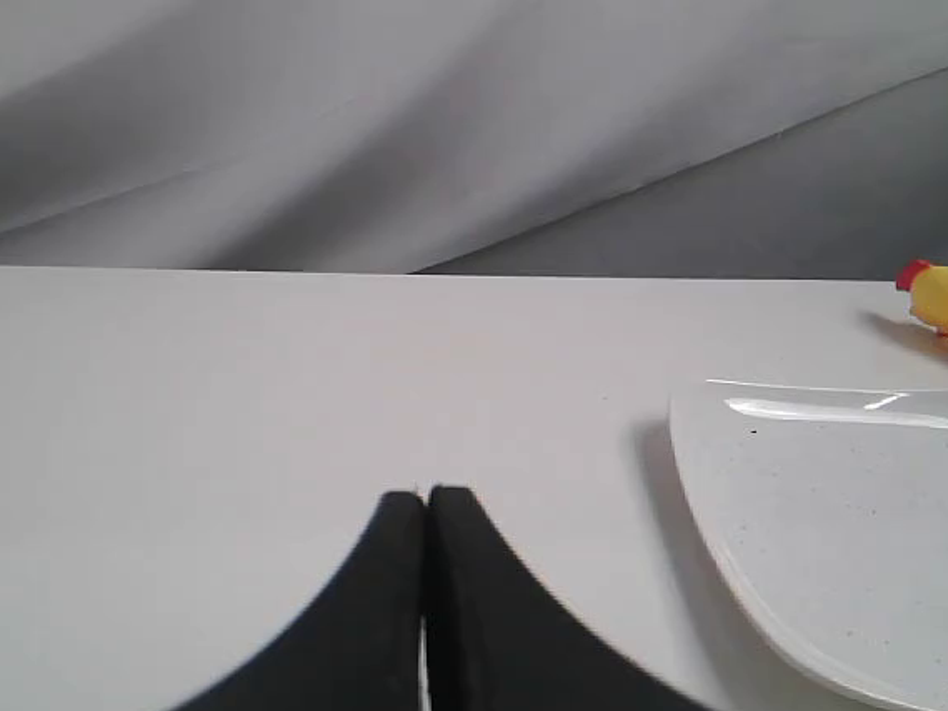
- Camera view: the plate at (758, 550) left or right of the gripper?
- Right
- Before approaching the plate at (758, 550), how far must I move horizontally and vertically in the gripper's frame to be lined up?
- Right: 14.8 centimetres, down: 13.3 centimetres
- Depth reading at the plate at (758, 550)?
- 36.4 centimetres
